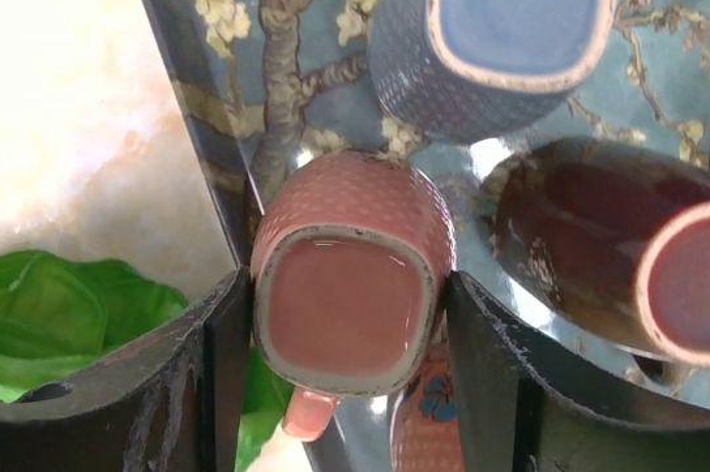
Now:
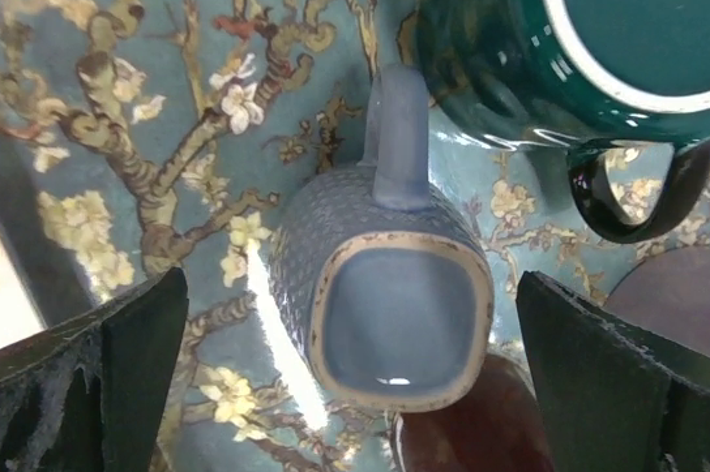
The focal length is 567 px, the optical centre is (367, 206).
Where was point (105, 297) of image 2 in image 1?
[218, 52]
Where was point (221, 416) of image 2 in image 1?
hidden
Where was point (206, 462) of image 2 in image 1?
hidden
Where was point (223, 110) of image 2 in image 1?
out of view
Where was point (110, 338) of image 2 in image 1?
on the gripper
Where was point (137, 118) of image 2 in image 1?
out of view
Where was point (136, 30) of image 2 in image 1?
out of view
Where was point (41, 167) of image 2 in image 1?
out of view
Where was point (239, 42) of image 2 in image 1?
out of view
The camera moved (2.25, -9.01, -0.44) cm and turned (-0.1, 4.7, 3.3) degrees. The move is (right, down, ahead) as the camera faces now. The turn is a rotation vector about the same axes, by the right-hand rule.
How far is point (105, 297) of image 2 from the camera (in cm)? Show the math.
In image 1: (218, 52)
Lens distortion: small
Without the rotation = (218, 52) rotated by (0.1, -4.7, -3.3) degrees = (158, 57)
Disparity in y = 57 - 297 = -240 px
Pixels from centre = 57 - 206 = -149 px
Depth = (focal length * move down - pixels from centre * move ahead) / disparity = (567 * (-9.01) - (-149) * (-0.44)) / (-240) = (-5108.67 - 65.56) / (-240) = -5174.23 / (-240) = 21.6 cm
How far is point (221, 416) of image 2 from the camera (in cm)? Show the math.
In image 1: hidden, so can't triangulate
Depth ~ 22.0 cm
